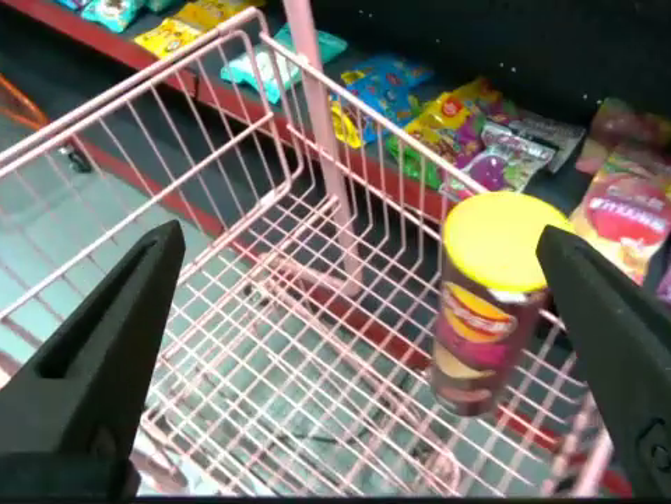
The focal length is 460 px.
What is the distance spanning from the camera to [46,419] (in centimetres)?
7.0

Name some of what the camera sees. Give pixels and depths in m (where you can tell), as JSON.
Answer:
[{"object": "can", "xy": [489, 315], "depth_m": 0.255}, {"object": "cart", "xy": [204, 63]}]

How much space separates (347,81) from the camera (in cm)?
74.1

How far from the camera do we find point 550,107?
739 mm

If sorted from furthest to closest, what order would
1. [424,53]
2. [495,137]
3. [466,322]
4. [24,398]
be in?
[424,53], [495,137], [466,322], [24,398]

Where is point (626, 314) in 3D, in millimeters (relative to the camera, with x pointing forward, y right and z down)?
(91, 59, 12)

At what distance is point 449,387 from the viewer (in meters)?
0.350

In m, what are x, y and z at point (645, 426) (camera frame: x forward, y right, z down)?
(0.082, 0.057, 0.032)

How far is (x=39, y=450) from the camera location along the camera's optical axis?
0.214ft

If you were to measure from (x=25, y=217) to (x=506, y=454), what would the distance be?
1.312 m

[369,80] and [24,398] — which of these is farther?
[369,80]

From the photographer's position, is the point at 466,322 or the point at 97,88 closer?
the point at 466,322

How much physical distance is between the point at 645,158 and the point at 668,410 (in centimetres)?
72.5

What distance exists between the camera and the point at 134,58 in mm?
809

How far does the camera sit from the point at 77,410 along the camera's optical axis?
7.2 cm

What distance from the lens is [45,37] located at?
1.408m

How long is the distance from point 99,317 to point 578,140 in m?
0.748

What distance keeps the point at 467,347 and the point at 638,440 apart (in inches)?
8.30
